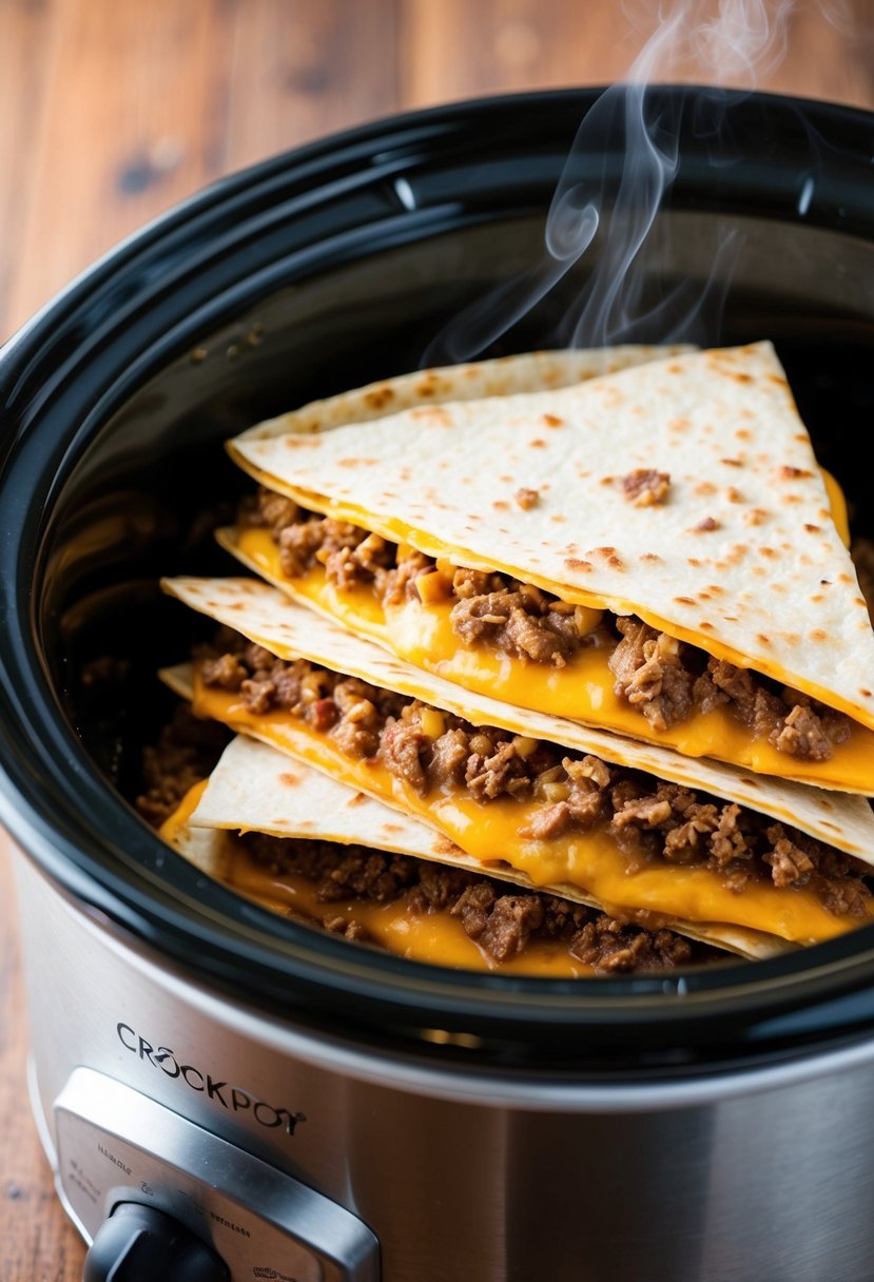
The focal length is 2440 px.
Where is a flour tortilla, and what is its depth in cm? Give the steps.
Location: (357, 819)
Edges: (209, 789), (789, 948)
Apparent size = sqrt((789 - 209)**2 + (948 - 789)**2) = 601 px
Physical size ~ 16.7 cm
Depth = focal length * physical size / apparent size = 2440 * 16.7 / 601 = 67.8 cm
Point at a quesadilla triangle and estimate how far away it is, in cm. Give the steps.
Location: (413, 890)
Edges: (182, 808), (777, 951)
Apparent size = sqrt((777 - 182)**2 + (951 - 808)**2) = 612 px
Physical size ~ 16.9 cm
Depth = focal length * physical size / apparent size = 2440 * 16.9 / 612 = 67.4 cm
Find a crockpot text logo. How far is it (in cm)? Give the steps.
Location: (208, 1084)
Edges: (116, 1030), (293, 1128)
Apparent size = sqrt((293 - 116)**2 + (1128 - 1030)**2) = 202 px
Physical size ~ 5.0 cm
Depth = focal length * physical size / apparent size = 2440 * 5.0 / 202 = 60.4 cm
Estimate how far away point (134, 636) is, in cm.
74.6
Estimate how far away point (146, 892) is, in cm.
55.8
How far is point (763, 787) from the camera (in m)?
0.650
